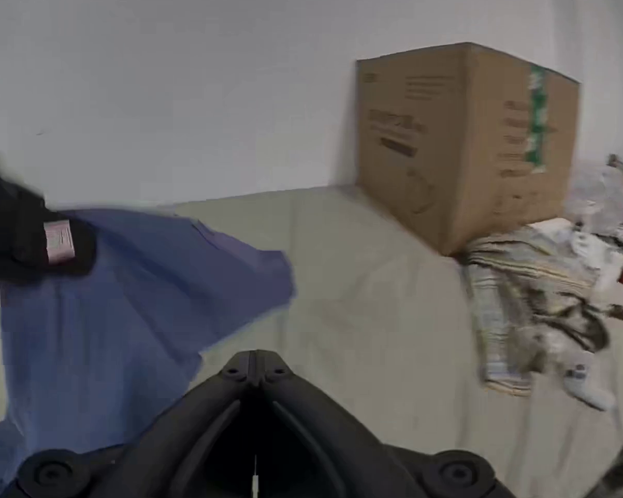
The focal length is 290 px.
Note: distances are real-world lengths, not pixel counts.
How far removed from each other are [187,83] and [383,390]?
104.4 cm

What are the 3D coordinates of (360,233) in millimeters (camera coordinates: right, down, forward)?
(135, -41, 803)

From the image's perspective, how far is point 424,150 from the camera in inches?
27.95

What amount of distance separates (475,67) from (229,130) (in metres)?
0.813

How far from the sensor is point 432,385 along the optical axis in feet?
1.269

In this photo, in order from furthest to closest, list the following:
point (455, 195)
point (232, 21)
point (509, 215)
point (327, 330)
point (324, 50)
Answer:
point (324, 50), point (232, 21), point (509, 215), point (455, 195), point (327, 330)

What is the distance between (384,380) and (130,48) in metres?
1.184

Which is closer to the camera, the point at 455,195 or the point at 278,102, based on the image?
the point at 455,195

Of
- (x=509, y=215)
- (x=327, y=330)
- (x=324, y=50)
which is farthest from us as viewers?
(x=324, y=50)

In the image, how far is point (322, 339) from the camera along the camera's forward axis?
1.540ft

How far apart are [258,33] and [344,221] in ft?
2.343

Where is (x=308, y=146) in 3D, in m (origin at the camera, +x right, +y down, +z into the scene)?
(-0.004, -0.390, 1.082)

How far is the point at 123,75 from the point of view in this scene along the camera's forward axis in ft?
2.493

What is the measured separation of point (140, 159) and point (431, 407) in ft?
3.665

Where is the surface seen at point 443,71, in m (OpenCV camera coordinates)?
(0.321, -0.394, 0.559)

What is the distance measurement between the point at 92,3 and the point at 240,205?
97.1 centimetres

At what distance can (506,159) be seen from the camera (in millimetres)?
608

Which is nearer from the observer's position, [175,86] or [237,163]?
[175,86]

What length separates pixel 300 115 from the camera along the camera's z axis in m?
1.018

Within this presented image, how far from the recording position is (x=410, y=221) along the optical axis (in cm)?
83.2

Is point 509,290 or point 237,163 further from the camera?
point 237,163

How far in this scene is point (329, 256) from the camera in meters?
0.697

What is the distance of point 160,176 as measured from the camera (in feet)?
3.192
